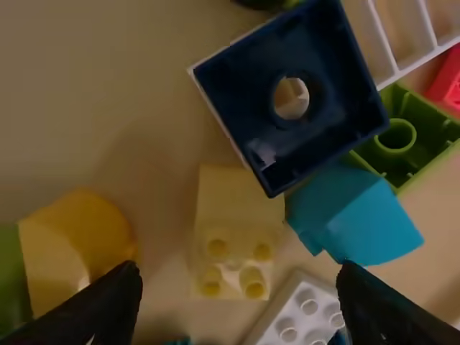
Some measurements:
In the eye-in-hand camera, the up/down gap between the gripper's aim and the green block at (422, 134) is 4.2 cm up.
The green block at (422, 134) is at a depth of 10.0 cm.
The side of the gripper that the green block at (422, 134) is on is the right.
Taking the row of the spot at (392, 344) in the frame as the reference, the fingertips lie above it.
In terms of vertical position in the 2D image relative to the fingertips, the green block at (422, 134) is further up.
